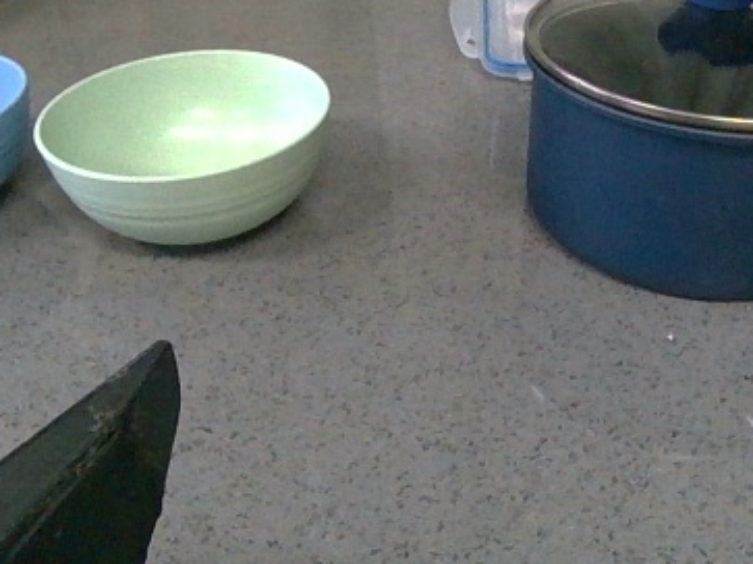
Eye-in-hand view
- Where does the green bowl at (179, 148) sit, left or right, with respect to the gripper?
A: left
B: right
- A
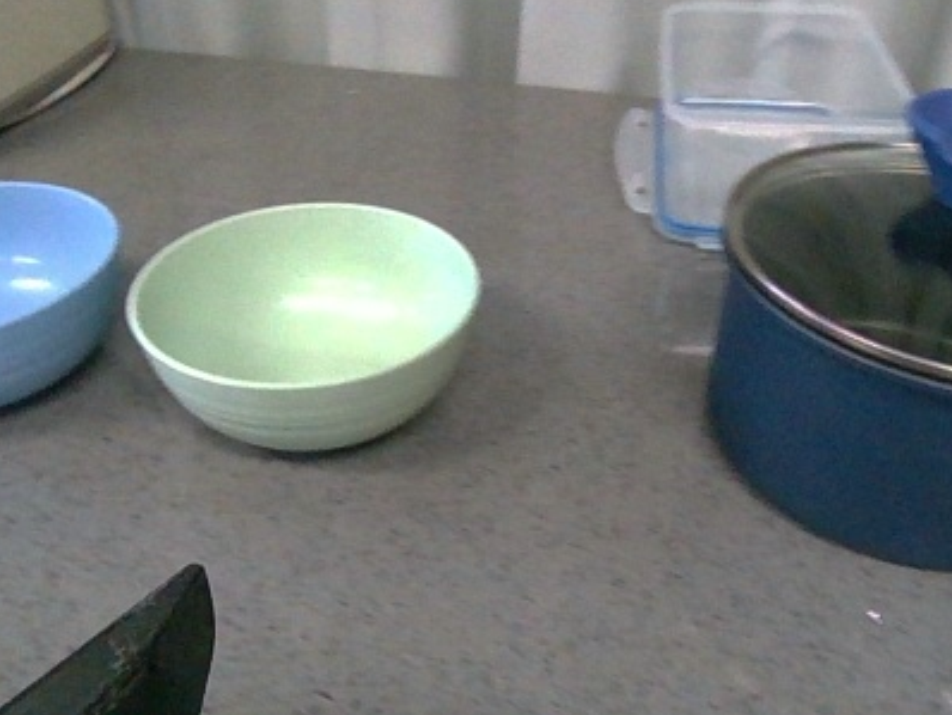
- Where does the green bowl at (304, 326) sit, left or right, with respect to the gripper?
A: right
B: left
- B
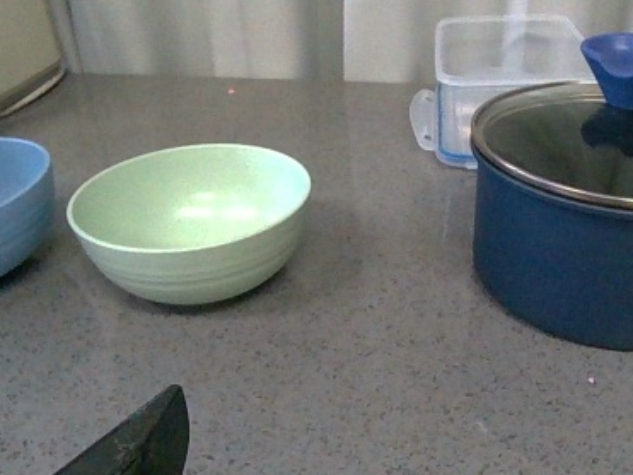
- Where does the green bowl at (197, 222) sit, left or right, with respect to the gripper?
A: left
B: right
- A
